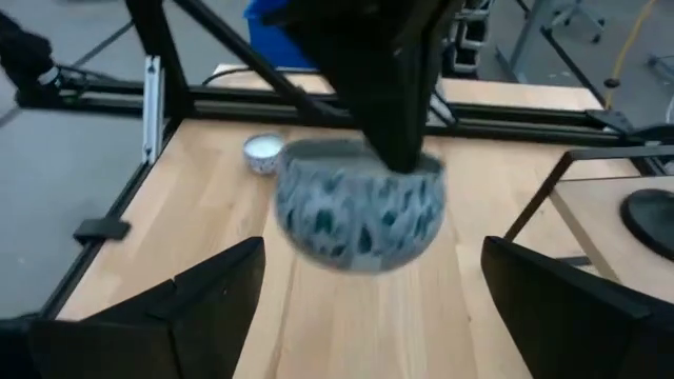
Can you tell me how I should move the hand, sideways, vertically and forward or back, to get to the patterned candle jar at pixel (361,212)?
For the tool tip to get to the patterned candle jar at pixel (361,212), move it 0.004 metres to the left, 0.015 metres up and 0.004 metres back.
